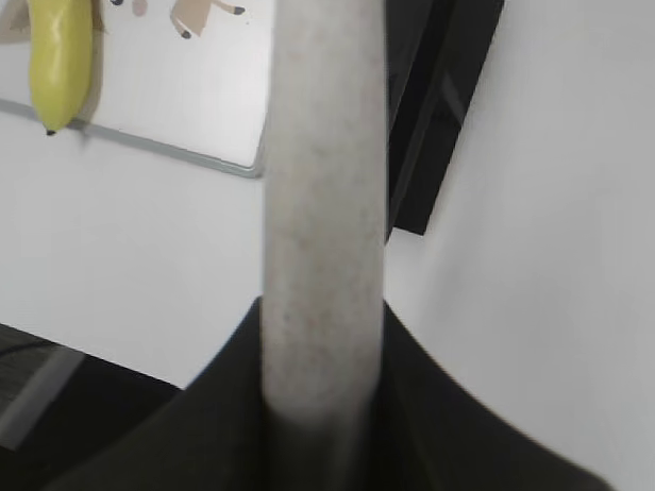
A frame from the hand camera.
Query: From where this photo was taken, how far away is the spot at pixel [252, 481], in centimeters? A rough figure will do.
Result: 8 centimeters.
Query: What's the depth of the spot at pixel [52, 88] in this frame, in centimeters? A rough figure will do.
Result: 32 centimeters.
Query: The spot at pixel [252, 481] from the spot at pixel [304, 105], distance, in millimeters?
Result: 54 millimeters.
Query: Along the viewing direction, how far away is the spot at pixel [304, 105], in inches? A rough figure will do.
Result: 3 inches.
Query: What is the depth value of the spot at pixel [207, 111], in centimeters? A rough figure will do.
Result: 35 centimeters.
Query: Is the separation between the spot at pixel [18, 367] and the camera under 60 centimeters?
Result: No.
